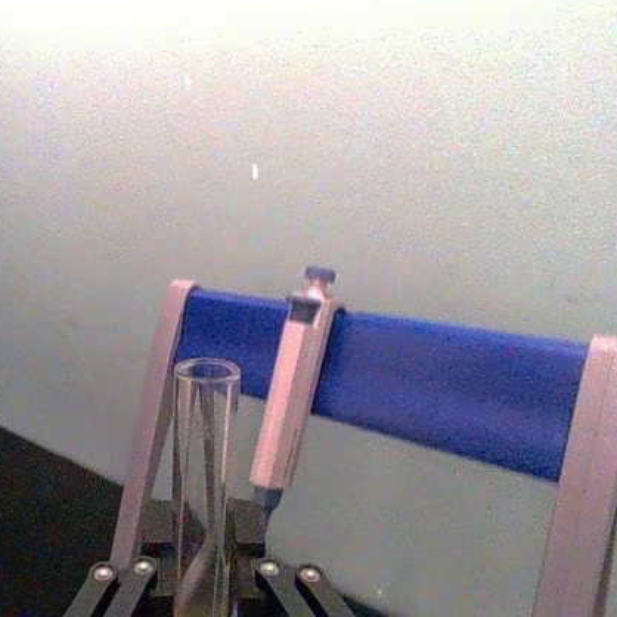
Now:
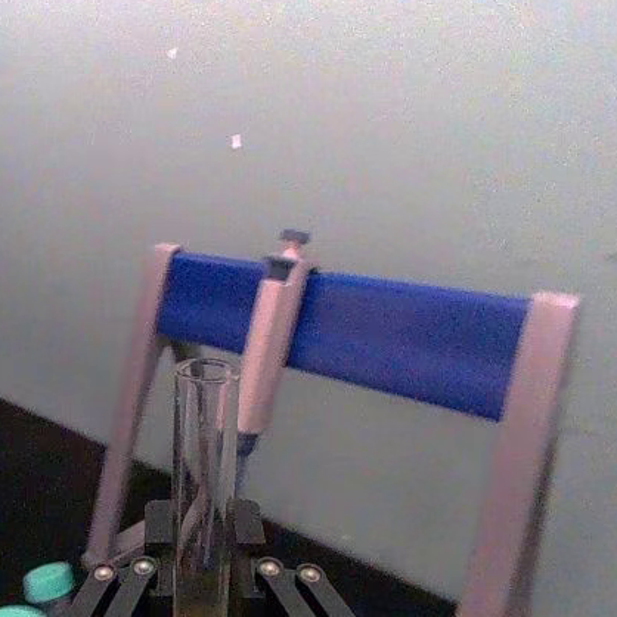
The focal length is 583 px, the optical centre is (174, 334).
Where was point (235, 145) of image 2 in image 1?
[254, 176]
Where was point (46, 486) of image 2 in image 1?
[59, 533]
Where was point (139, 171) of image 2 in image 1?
[155, 204]
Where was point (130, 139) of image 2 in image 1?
[146, 171]
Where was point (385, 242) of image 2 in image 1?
[418, 276]
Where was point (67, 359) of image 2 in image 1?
[82, 396]
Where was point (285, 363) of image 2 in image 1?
[311, 410]
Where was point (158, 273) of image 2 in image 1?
[175, 311]
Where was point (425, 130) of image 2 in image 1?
[459, 157]
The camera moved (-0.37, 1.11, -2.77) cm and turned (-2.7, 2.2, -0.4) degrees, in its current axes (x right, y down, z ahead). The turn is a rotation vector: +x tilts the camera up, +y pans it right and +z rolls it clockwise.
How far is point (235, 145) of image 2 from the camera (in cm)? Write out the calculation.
Match in image 1: (254, 176)
Lens distortion: small
Corrected for the turn = (254, 176) rotated by (2.7, -2.2, 0.4) degrees = (233, 147)
Parallax in x = 233 - 235 = -2 px, too small to triangulate
Depth by eye ~ 53.0 cm
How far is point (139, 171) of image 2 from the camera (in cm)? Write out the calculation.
Match in image 1: (155, 204)
Lens distortion: small
Corrected for the turn = (155, 204) rotated by (2.7, -2.2, 0.4) degrees = (133, 174)
Parallax in x = 133 - 139 = -6 px, too small to triangulate
Depth by eye ~ 61.1 cm
